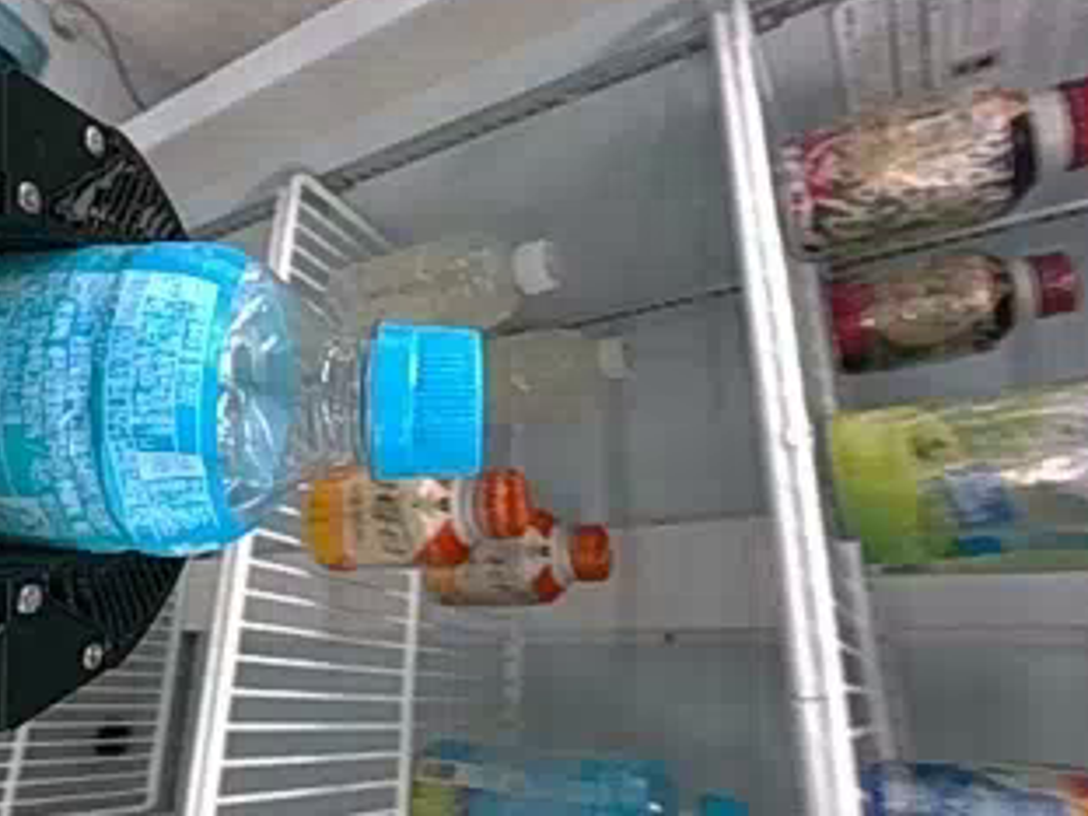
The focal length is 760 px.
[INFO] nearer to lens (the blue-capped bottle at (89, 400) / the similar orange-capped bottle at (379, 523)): the blue-capped bottle
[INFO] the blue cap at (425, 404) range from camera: 15 cm
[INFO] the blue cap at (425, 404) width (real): 2 cm
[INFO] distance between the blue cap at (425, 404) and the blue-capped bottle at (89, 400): 6 cm
